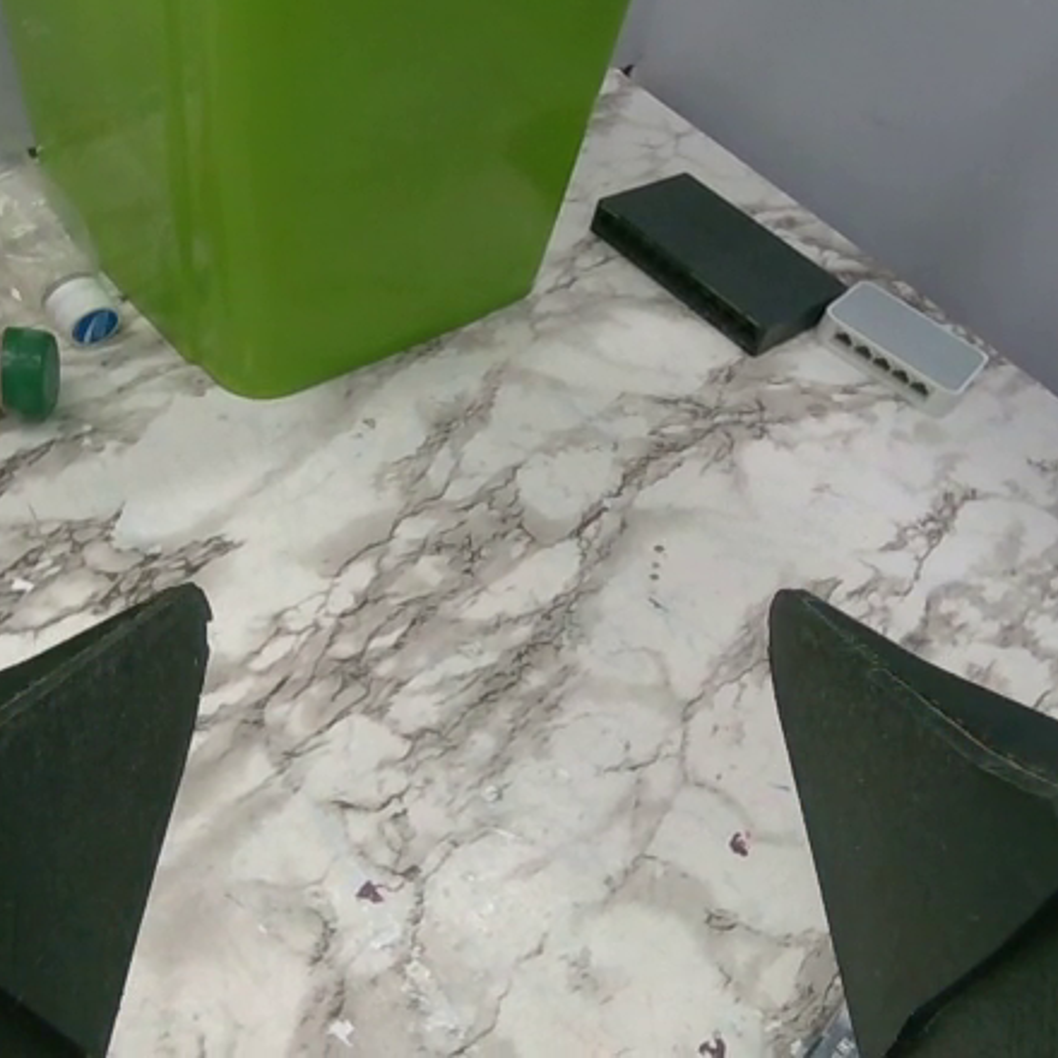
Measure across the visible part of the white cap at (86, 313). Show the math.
Physical size: about 3.4 cm
Endpoints: (69, 279), (100, 342)
Size in pixels = sqrt((100 - 69)^2 + (342 - 279)^2) = 70 px
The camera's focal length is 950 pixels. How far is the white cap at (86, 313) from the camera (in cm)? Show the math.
Distance from the camera = focal length * physical size / size in pixels = 950 * 3.4 / 70 = 46.1 cm
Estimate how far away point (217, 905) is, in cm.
33.2
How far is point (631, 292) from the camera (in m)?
0.641
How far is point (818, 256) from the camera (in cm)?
73.1
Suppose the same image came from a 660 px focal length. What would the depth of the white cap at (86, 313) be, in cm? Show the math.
Distance from the camera = focal length * physical size / size in pixels = 660 * 3.4 / 70 = 32.1 cm
